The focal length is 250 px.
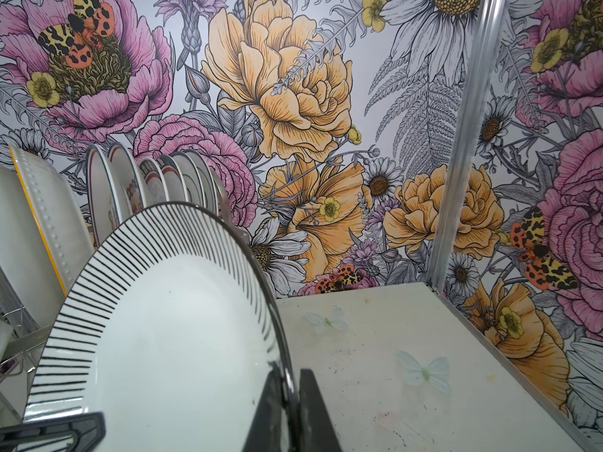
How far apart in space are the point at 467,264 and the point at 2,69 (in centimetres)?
114.6

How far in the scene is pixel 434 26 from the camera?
23.25 inches

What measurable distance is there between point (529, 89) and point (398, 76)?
25.2cm

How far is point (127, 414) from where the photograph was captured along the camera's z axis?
15.1 cm

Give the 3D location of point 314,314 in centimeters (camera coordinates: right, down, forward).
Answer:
(3.6, 24.4, 73.7)

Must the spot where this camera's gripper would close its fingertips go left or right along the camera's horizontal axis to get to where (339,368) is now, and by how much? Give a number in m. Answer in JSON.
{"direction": "right", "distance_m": 0.090}

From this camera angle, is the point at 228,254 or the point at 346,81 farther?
the point at 346,81

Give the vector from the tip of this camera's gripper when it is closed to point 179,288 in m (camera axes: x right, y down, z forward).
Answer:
(-0.074, -0.018, 0.061)

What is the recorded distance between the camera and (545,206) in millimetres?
525

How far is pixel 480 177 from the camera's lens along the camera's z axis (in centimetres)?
66.3

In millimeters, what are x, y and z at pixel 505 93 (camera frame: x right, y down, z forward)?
(447, -271, 587)

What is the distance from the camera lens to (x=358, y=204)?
0.711 meters

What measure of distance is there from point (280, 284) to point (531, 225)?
1.993 ft

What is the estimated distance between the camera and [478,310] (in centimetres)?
69.6

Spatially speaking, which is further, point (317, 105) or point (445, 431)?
point (317, 105)

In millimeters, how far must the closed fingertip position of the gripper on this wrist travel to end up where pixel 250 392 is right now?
46

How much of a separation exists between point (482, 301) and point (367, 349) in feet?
1.102

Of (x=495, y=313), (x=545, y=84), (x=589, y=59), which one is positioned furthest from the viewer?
(x=495, y=313)

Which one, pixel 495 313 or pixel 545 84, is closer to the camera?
pixel 545 84

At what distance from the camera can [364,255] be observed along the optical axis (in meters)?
0.773

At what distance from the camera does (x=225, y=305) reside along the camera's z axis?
14.0cm

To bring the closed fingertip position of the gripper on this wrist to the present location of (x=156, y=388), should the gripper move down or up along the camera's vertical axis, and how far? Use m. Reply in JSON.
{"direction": "down", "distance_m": 0.040}

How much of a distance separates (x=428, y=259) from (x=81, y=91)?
3.221 ft

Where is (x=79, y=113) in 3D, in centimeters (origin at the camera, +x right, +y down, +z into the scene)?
(-47.9, -22.6, 53.4)

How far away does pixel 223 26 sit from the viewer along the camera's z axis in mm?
530

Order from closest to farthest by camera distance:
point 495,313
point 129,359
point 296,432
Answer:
point 296,432 → point 129,359 → point 495,313
